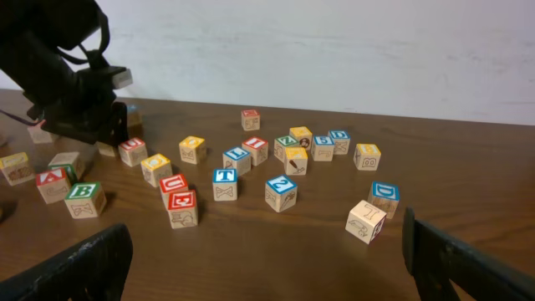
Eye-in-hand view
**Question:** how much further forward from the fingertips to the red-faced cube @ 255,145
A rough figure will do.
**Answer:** 31 cm

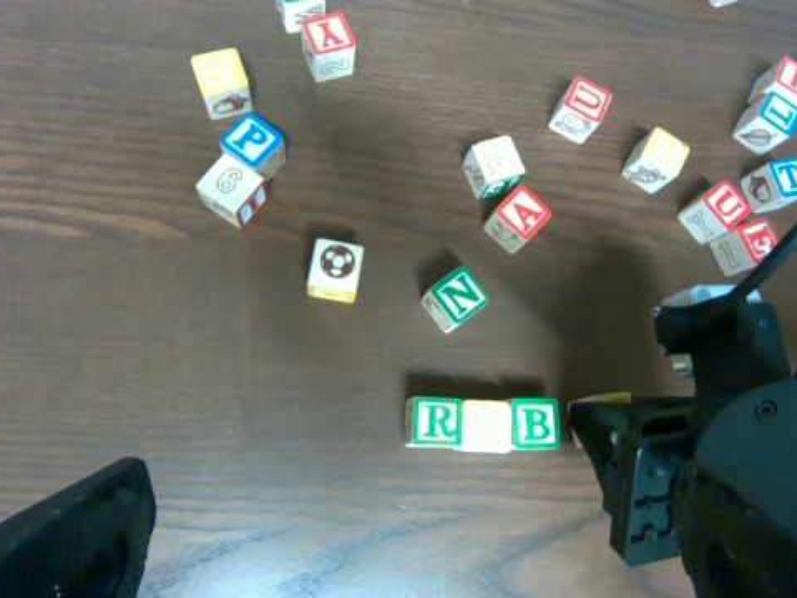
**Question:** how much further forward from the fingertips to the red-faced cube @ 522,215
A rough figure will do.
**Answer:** 27 cm

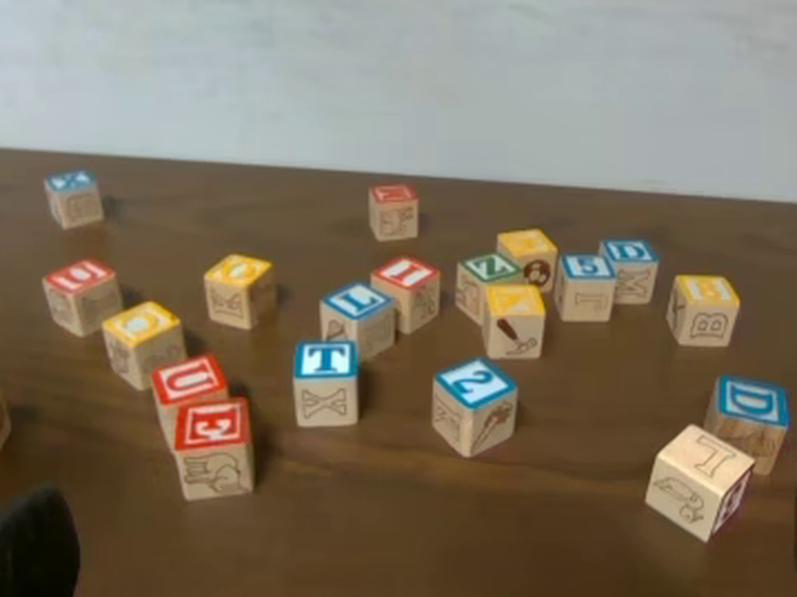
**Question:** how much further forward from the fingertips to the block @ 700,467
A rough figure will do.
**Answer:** 17 cm

